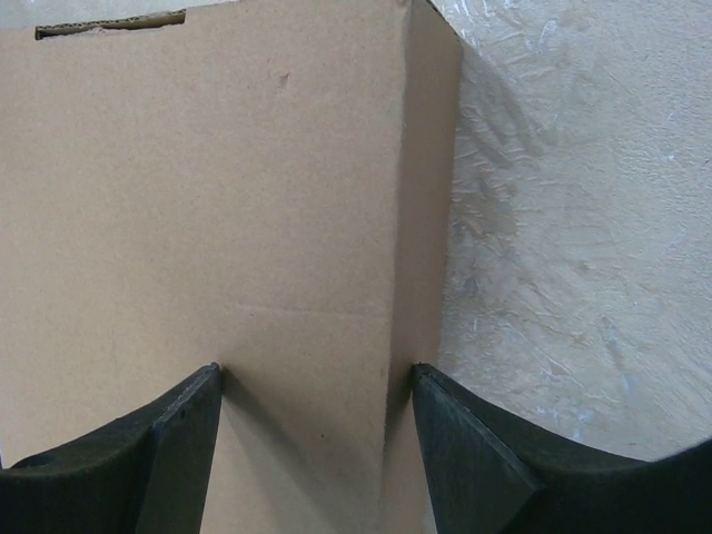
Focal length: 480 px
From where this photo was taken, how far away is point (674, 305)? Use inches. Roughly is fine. Roughly 6 inches.
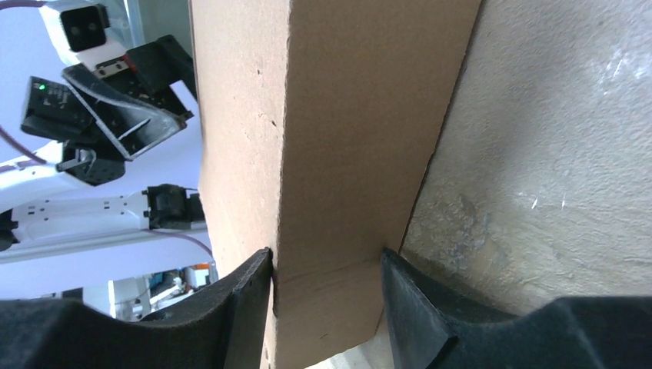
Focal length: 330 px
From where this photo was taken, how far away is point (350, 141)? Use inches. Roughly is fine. Roughly 4 inches.
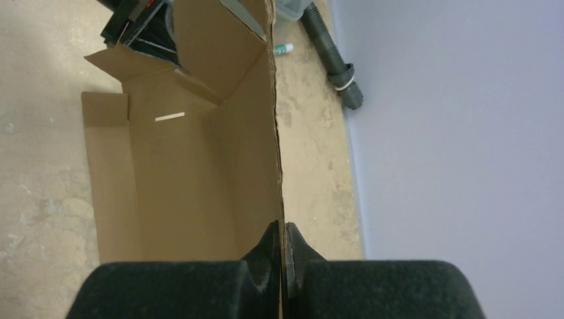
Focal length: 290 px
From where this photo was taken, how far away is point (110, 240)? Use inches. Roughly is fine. Roughly 17 inches.
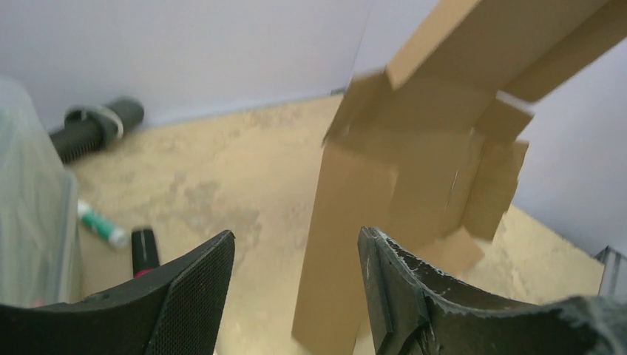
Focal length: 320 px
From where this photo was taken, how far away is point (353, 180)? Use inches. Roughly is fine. Roughly 8 inches.
